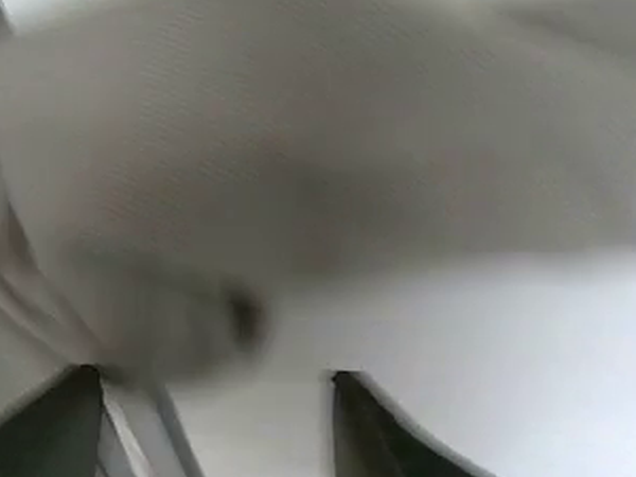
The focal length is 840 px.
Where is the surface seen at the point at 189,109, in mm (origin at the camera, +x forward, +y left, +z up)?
(163, 25, 25)

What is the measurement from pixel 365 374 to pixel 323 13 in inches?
3.50

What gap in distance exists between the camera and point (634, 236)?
6.66 inches

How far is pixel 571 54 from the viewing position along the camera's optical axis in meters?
0.150

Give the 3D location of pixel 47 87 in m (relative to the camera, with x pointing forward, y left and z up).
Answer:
(0.165, 0.054, 0.030)

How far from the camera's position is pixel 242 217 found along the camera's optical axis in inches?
6.97

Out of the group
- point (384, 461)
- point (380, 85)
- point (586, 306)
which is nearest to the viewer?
point (384, 461)

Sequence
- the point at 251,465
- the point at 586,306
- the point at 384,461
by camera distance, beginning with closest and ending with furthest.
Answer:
1. the point at 384,461
2. the point at 586,306
3. the point at 251,465

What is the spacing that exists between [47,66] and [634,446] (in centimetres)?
15.9

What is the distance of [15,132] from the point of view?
0.171m

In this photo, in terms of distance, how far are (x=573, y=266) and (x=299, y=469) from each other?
9.4 centimetres

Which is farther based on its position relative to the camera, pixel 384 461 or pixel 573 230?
pixel 573 230

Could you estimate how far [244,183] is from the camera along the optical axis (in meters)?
0.171

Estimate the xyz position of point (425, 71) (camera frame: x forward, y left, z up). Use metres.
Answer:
(0.154, -0.019, 0.030)

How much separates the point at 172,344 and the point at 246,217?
0.042m

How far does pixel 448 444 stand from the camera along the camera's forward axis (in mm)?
210

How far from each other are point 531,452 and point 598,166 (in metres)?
0.082

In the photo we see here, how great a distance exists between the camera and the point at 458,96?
6.14 inches

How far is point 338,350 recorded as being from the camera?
0.652ft

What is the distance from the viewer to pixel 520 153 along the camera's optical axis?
161mm

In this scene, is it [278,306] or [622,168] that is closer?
[622,168]

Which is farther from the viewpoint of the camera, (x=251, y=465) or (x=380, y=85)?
(x=251, y=465)

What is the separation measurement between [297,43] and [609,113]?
5.7 centimetres
